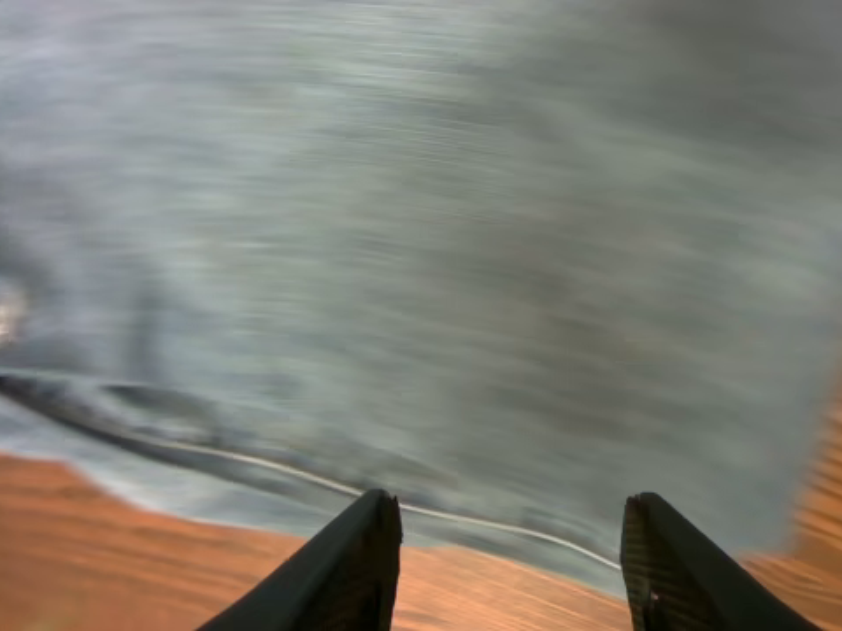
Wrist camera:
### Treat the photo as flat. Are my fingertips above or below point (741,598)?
above

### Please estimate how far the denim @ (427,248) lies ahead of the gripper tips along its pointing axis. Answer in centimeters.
12.4 cm

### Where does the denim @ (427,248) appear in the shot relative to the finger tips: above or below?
above

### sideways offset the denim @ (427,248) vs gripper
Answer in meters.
0.030 m left

